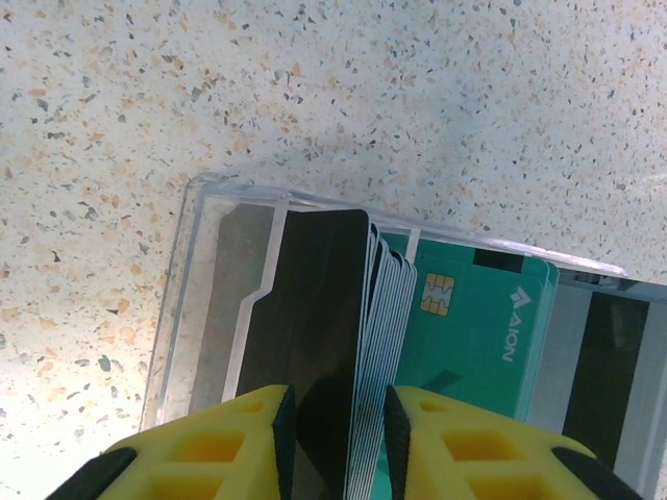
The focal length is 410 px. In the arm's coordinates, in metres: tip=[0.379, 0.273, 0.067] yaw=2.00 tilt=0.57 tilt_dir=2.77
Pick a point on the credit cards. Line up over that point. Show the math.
Credit cards: at (459, 313)
Going straight down, the gripper lands at: (341, 405)
Error right in the image ≈ 0.036 m
Error up in the image ≈ 0.018 m
Image right, in the arm's axes = (cos(yaw), sin(yaw)) = (cos(2.00), sin(2.00)) = (-0.416, 0.909)
Image up, in the arm's axes = (-sin(yaw), cos(yaw)) = (-0.909, -0.416)
Move = error right × image right + error up × image up = 0.036 × (-0.416, 0.909) + 0.018 × (-0.909, -0.416) = (-0.031, 0.025) m
Target = tip + move = (0.379, 0.273) + (-0.031, 0.025) = (0.348, 0.298) m
Distance to move = √((-0.031)² + 0.025²) = 0.040 m
Lined up before moving (within 0.02 m)? 0.040 ≥ 0.02, so no
